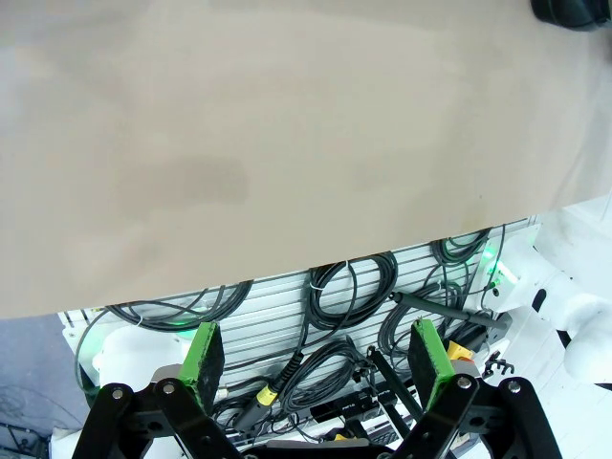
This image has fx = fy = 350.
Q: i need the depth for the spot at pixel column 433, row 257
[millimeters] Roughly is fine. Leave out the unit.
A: 662
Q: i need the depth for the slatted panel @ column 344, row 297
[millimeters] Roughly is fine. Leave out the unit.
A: 611
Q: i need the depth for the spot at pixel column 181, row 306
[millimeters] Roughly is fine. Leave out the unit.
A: 480
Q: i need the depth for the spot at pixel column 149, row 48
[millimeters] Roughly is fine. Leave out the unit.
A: 199
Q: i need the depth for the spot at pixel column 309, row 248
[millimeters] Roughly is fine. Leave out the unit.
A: 340
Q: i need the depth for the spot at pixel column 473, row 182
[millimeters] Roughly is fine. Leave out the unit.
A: 386
